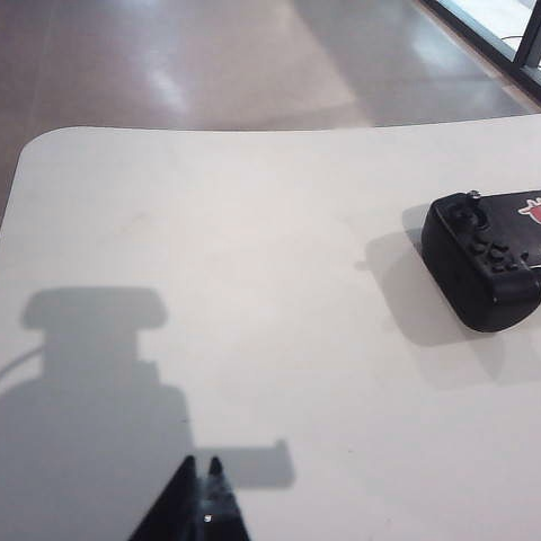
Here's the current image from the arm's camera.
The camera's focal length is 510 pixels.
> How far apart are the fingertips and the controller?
Approx. 12.2 inches.
